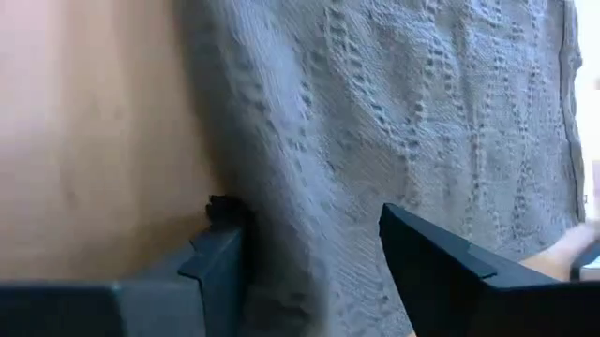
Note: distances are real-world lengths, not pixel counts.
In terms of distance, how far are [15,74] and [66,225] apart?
0.034 metres

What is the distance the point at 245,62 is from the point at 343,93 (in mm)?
44

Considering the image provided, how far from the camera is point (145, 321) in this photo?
0.131 feet

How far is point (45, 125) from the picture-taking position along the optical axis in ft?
0.220

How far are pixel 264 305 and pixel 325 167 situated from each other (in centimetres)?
5.2

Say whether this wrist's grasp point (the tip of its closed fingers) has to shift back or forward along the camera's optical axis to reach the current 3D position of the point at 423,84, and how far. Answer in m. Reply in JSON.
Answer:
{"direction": "forward", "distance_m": 0.040}

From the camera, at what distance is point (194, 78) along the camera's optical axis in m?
0.089

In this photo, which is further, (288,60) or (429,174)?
(429,174)

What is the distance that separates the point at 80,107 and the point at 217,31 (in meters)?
0.041

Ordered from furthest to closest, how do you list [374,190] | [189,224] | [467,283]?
1. [374,190]
2. [189,224]
3. [467,283]

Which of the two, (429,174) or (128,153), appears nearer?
(128,153)

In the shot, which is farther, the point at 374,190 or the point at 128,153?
the point at 374,190

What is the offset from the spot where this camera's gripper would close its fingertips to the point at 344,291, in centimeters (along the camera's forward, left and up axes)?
(0.1, -0.6, -2.6)

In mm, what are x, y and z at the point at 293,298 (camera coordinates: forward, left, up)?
(94, 2, -40)

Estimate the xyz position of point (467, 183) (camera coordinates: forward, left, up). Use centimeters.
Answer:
(17.3, -9.6, -0.8)

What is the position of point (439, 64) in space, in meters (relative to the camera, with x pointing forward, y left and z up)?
(0.156, -0.072, 0.055)

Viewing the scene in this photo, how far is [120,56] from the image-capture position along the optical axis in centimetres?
7.4

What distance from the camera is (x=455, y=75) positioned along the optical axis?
166 mm

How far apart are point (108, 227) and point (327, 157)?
7.4 centimetres

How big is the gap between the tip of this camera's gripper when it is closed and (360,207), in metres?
0.021

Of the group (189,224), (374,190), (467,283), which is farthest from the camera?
(374,190)

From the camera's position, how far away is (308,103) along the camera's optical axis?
112 millimetres

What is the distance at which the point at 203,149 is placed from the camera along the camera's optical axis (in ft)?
0.293

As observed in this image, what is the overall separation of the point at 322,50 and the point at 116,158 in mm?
78

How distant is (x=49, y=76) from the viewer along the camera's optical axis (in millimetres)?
67

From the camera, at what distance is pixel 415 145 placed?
0.143m

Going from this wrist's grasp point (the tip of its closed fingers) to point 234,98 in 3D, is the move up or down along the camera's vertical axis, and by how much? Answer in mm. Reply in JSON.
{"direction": "up", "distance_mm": 39}
